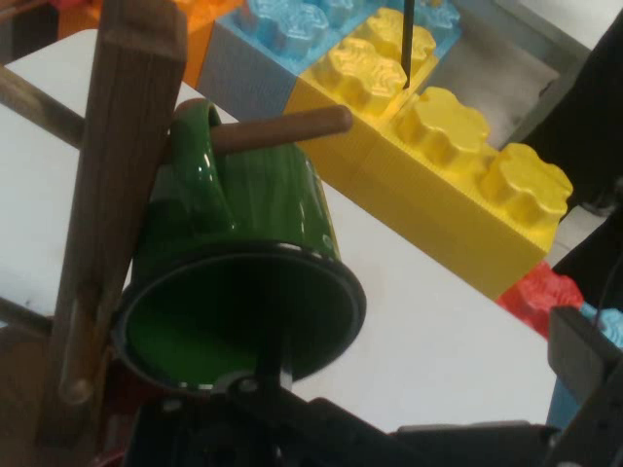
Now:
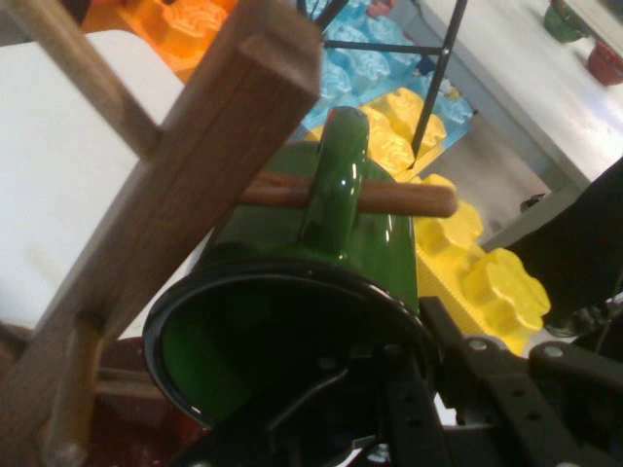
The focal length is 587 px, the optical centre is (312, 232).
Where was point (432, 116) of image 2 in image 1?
[417, 28]
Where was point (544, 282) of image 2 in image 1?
[562, 165]
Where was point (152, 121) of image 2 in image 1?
[76, 116]
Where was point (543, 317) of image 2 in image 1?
[568, 199]
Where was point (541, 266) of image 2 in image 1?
[556, 150]
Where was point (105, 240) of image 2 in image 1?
[73, 221]
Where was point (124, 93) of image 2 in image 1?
[41, 98]
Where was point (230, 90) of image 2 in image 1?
[113, 74]
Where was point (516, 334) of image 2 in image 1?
[543, 222]
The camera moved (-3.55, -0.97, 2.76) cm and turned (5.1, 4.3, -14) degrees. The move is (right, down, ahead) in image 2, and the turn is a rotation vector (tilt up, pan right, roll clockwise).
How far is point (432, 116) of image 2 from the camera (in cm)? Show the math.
Same point in image 1: (417, 28)
Lens distortion: small
Without the rotation = (417, 28) rotated by (-5.1, -4.3, 14) degrees = (409, 111)
Shift in x = 409 - 432 = -23 px
Pixels from centre = 409 - 312 = 97 px
Depth = (focal length * move right - pixels from centre * move ahead) / shift = (587 * (-3.55) - 97 * 2.76) / (-23) = (-2083.85 - 267.72) / (-23) = -2351.57 / (-23) = 102.2 cm
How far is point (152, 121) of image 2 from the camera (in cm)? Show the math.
Same point in image 1: (76, 116)
Lens distortion: small
Without the rotation = (76, 116) rotated by (-5.1, -4.3, 14) degrees = (58, 107)
Shift in x = 58 - 152 = -94 px
Pixels from centre = 58 - 312 = -254 px
Depth = (focal length * move right - pixels from centre * move ahead) / shift = (587 * (-3.55) - (-254) * 2.76) / (-94) = (-2083.85 - (-701.04)) / (-94) = -1382.81 / (-94) = 14.7 cm
